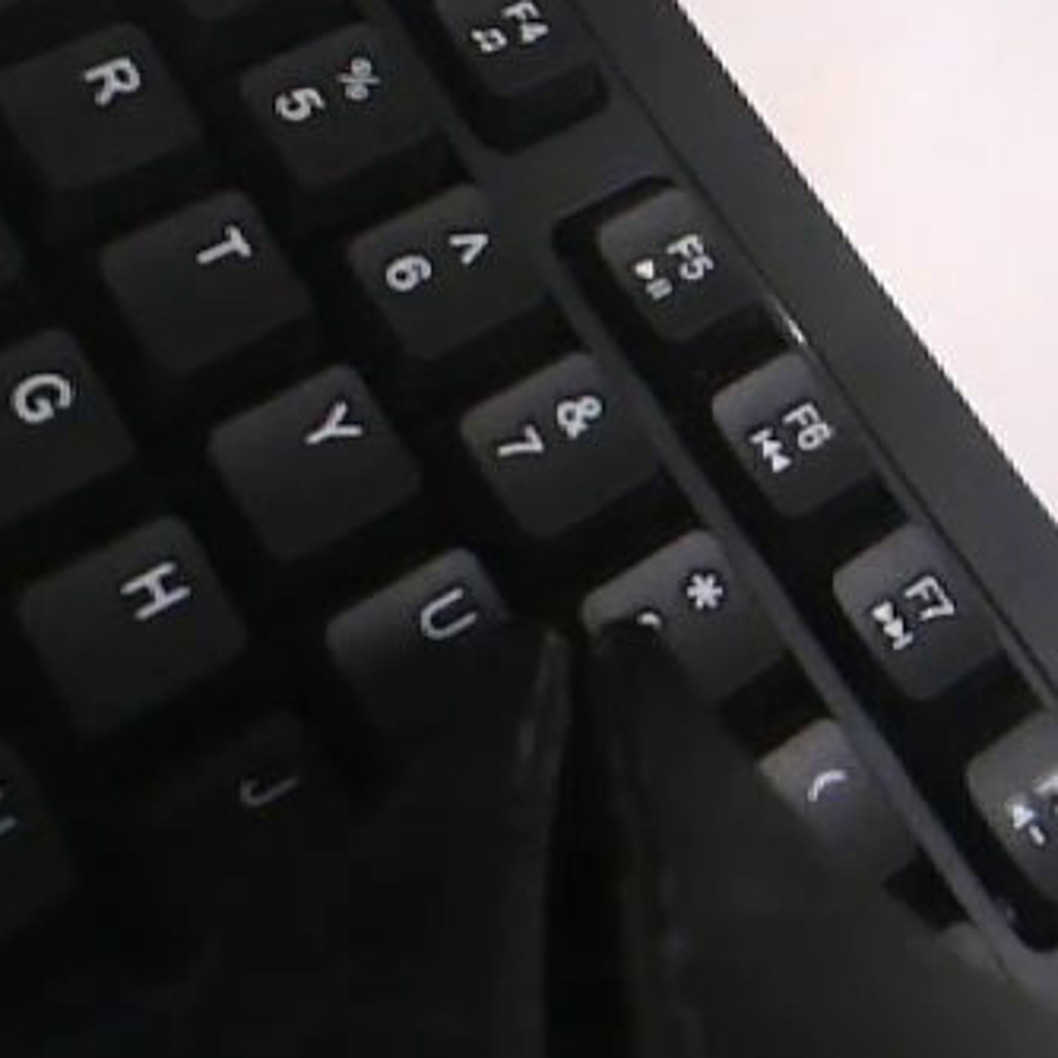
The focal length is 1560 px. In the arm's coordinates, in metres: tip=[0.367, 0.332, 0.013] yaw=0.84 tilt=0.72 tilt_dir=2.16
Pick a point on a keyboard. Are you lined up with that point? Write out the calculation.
Keyboard: pixel (17, 258)
Where the gripper would land if it went straight down: (548, 825)
Error right in the image ≈ -0.046 m
Error up in the image ≈ 0.046 m
Image right, in the arm's axes = (cos(yaw), sin(yaw)) = (cos(0.84), sin(0.84)) = (0.667, 0.745)
Image up, in the arm's axes = (-sin(yaw), cos(yaw)) = (-0.745, 0.667)
Move = error right · image right + error up · image up = -0.046 · (0.667, 0.745) + 0.046 · (-0.745, 0.667) = (-0.065, -0.004) m
New position = tip + move = (0.367, 0.332) + (-0.065, -0.004) = (0.302, 0.328) m
Length of the move = √((-0.065)² + (-0.004)²) = 0.065 m
Lined up (within 0.02 m)? 0.065 ≥ 0.02, so no
